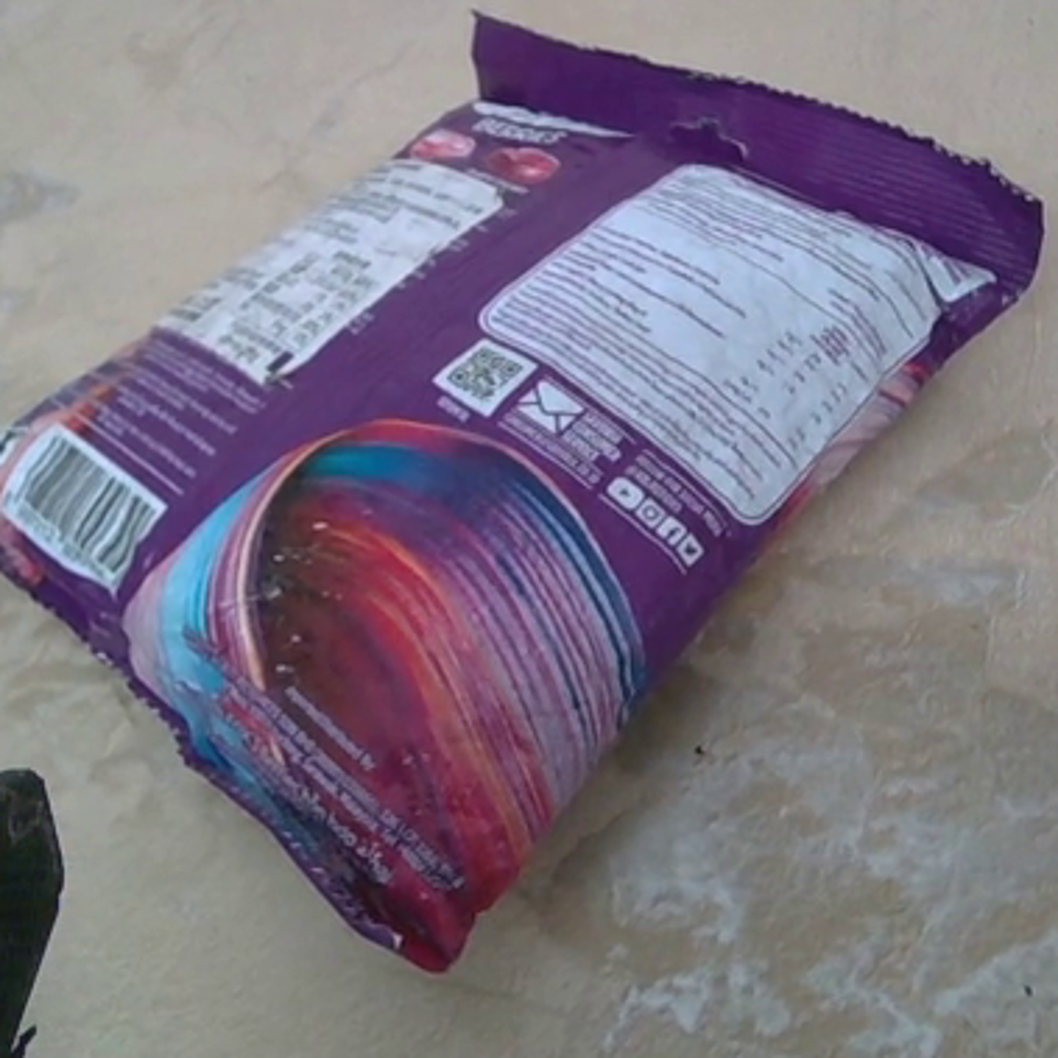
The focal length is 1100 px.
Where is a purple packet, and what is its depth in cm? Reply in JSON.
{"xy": [506, 478], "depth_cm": 16.0}
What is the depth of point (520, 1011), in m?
0.147
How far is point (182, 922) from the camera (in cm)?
16.0
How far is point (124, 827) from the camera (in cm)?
17.1
